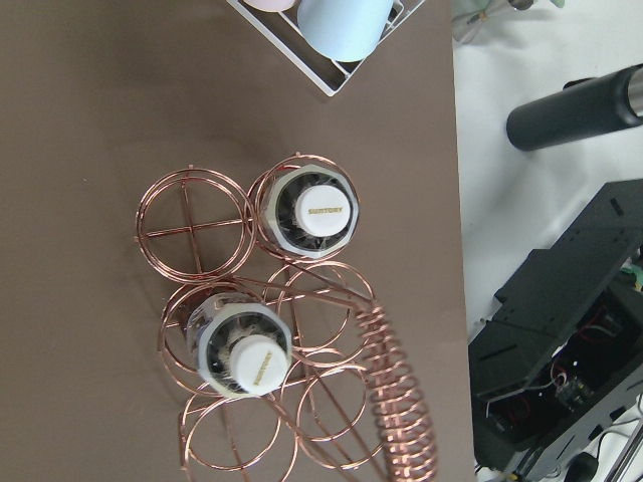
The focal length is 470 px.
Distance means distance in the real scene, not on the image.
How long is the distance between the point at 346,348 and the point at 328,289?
0.228ft

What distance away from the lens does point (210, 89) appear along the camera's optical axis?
46.0 centimetres

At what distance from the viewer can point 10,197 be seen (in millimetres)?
407

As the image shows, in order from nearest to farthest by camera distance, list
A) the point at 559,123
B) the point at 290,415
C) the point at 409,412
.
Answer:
the point at 409,412, the point at 290,415, the point at 559,123

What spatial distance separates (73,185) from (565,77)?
70.0 centimetres

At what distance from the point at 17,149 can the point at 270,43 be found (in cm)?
25.6

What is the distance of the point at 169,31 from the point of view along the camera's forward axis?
447 mm

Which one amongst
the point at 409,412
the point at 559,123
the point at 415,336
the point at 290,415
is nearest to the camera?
the point at 409,412

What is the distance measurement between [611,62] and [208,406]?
786 millimetres

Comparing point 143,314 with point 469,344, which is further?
point 469,344

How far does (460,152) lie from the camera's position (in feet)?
2.19

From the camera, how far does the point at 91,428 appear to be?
0.43m

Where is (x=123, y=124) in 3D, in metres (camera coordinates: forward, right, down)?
(0.435, -0.185, -0.112)

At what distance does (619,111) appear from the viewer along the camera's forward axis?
1.731 feet

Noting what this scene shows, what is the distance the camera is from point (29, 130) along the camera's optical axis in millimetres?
411

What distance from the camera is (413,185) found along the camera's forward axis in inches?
20.82

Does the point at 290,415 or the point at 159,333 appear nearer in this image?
the point at 159,333

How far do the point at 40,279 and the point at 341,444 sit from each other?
13.41 inches

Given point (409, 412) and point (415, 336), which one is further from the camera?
point (415, 336)

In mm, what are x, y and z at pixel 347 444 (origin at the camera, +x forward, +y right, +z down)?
(508, 27, 218)

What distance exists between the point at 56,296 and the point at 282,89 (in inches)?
11.53

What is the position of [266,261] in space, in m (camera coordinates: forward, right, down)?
(0.478, -0.057, 0.018)

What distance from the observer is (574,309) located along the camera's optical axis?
542 mm
